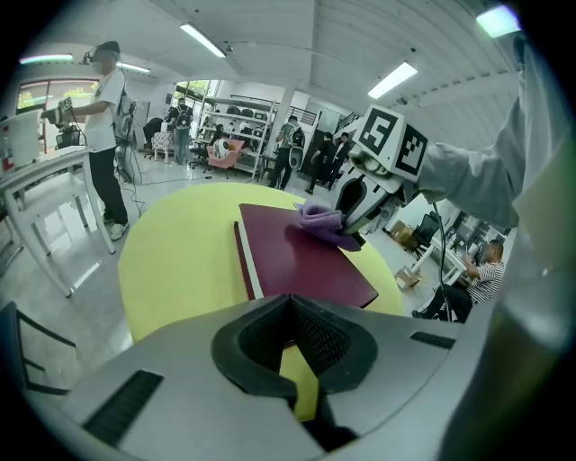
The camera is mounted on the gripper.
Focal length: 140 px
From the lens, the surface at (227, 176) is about 3227 millimetres away.
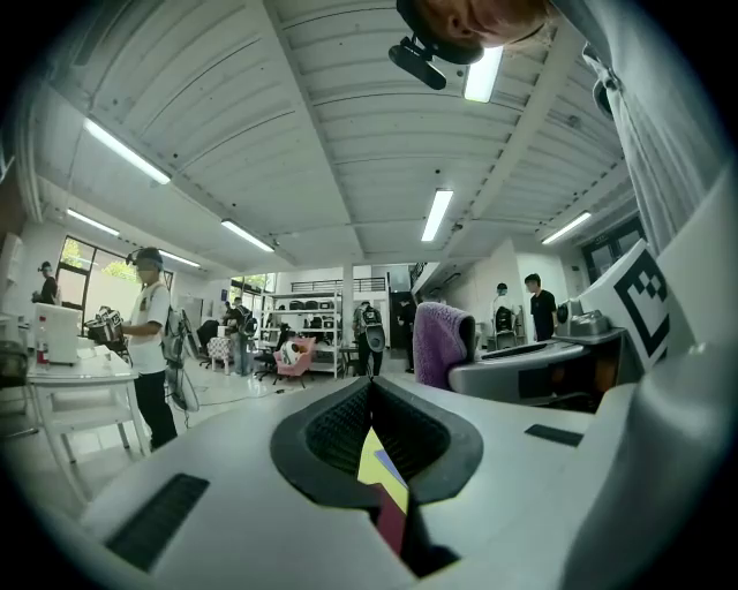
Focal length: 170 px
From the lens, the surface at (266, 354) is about 3459 millimetres away.
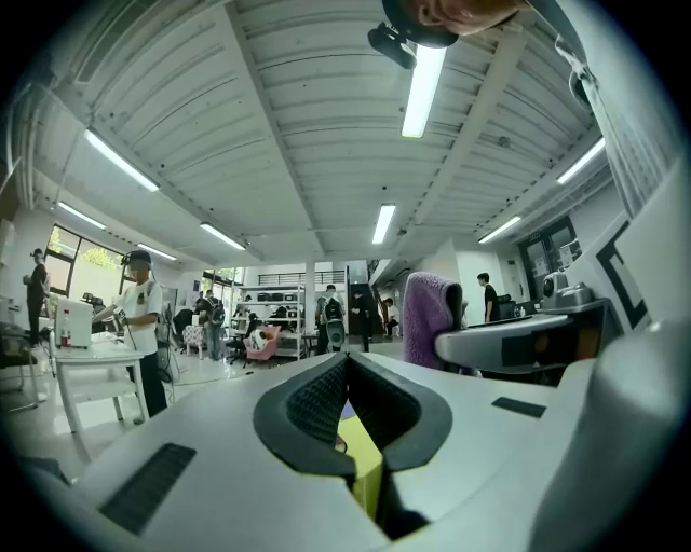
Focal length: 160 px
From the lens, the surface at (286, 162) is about 1808 millimetres away.
